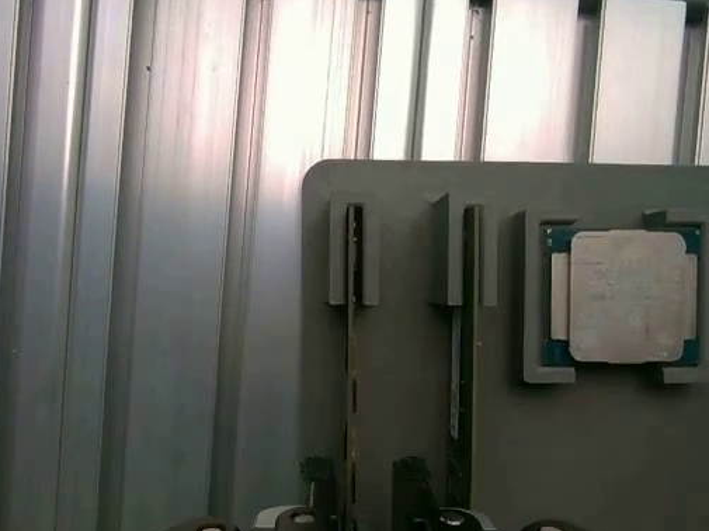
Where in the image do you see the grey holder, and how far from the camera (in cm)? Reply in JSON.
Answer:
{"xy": [580, 446], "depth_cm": 19.4}

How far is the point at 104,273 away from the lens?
194 mm

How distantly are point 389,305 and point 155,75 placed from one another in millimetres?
118

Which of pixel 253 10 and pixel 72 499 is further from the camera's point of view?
pixel 253 10

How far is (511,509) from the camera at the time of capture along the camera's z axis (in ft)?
0.627

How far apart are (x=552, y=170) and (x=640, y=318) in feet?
0.190

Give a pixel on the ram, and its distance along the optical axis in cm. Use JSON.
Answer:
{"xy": [353, 361], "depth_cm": 17.6}

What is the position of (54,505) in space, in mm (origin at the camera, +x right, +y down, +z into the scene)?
(-109, 87, 189)

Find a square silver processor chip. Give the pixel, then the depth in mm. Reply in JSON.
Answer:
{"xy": [621, 295], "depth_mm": 183}

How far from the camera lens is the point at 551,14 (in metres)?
0.210

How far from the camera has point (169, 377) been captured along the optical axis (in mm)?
194

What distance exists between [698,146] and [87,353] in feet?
0.772

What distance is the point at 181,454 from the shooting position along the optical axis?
0.631 ft

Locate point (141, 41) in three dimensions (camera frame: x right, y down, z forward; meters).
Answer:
(-0.078, -0.082, 0.202)

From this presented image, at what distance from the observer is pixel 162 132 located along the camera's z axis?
198mm

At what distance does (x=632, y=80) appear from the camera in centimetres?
21.1

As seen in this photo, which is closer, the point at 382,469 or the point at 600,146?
the point at 382,469

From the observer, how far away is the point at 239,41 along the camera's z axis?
0.662 ft
